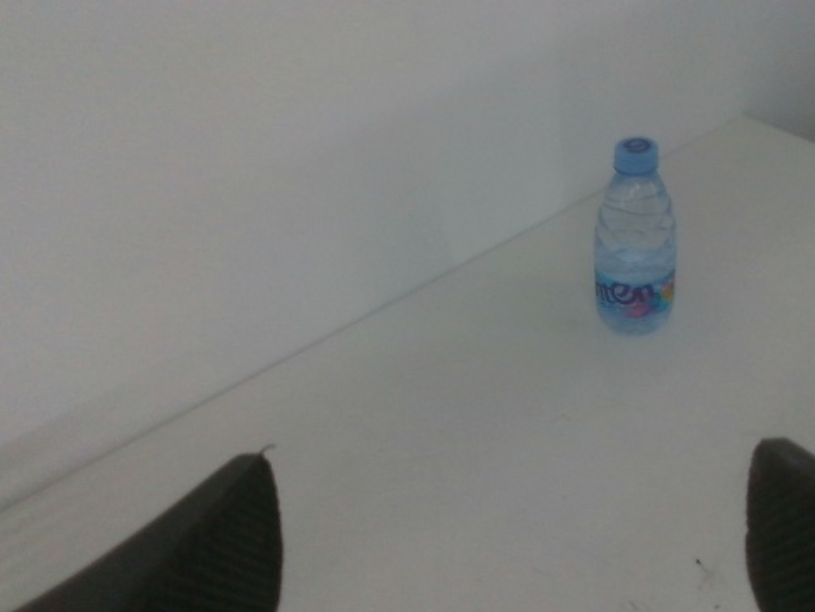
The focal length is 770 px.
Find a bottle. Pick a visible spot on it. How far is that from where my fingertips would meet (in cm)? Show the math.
Where the fingertips would meet: pixel (519, 495), depth ≈ 11.9 cm
Bottle: pixel (637, 238), depth ≈ 56.9 cm
Forward = object depth − fingertip depth = 56.9 − 11.9 = 45.0 cm
Right of the fingertips ≈ 10.1 cm
Down from the fingertips ≈ -8.2 cm
Straight-line distance = √(forward² + right² + down²) = √(45.0² + 10.1² + (-8.2)²) = 46.8 cm
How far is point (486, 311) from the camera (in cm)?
69.8
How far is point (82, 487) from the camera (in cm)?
60.3
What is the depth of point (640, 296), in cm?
59.9
